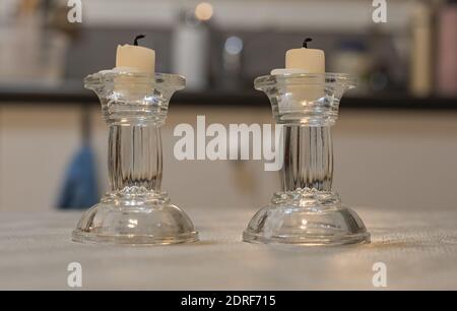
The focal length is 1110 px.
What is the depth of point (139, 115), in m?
0.628
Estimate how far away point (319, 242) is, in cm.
60.4
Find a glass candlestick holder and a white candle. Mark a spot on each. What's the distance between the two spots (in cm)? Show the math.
Glass candlestick holder: pixel (135, 164), depth ≈ 63.0 cm
White candle: pixel (305, 66), depth ≈ 61.9 cm
Difference across the image ≈ 11.0 cm
Depth difference = 63.0 − 61.9 = 1.1 cm
Straight-line distance = √(difference across the image² + depth difference²) = √(11.0² + 1.1²) = 11.1 cm
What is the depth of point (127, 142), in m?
0.631
